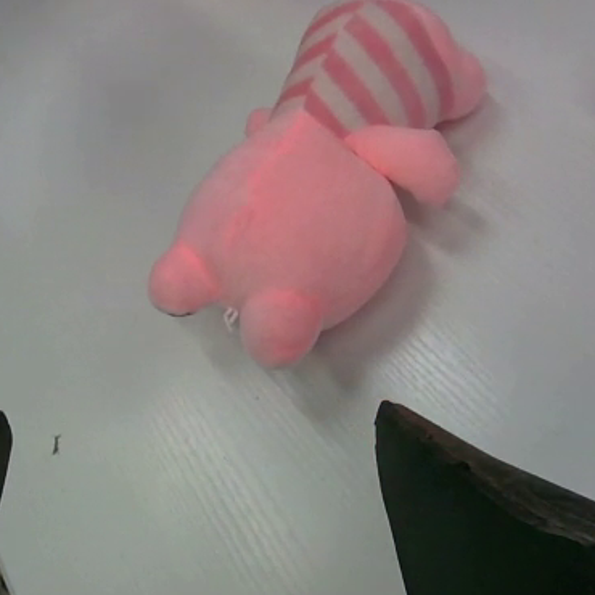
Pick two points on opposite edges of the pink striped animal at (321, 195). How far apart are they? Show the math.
Actual span ≈ 17.1 cm
Opposite edges: (236, 320), (441, 21)
Span in the image = √((441 - 236)² + (320 - 21)²) = 363 px
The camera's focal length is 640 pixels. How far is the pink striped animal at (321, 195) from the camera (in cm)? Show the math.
Depth = focal length · actual span / span in the image = 640 · 17.1 / 363 = 30.1 cm
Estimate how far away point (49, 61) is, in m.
0.52
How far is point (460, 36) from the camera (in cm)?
35.6
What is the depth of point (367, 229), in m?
0.29
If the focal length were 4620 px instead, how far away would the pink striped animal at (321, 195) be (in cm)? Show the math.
Depth = focal length · actual span / span in the image = 4620 · 17.1 / 363 = 217.6 cm
